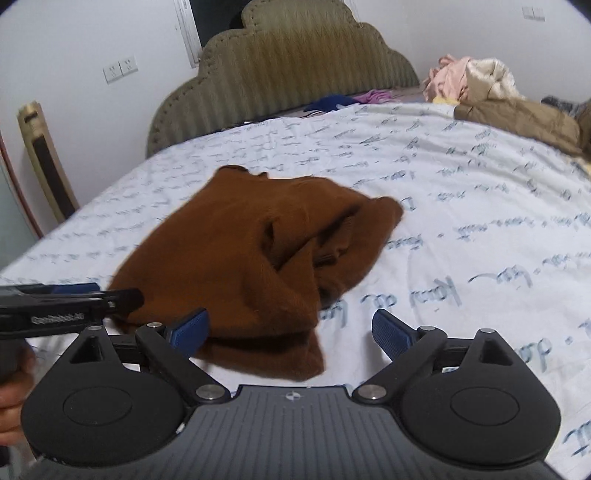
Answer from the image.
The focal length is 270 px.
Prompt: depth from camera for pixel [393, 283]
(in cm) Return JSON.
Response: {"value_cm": 19.4}

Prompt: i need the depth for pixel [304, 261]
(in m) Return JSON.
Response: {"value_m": 0.171}

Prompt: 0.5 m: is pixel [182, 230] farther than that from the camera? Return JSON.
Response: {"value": false}

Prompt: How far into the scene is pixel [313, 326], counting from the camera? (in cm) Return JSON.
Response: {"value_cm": 14.2}

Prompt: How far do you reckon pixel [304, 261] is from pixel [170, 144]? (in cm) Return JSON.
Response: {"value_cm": 132.2}

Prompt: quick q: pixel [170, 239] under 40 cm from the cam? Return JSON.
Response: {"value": true}

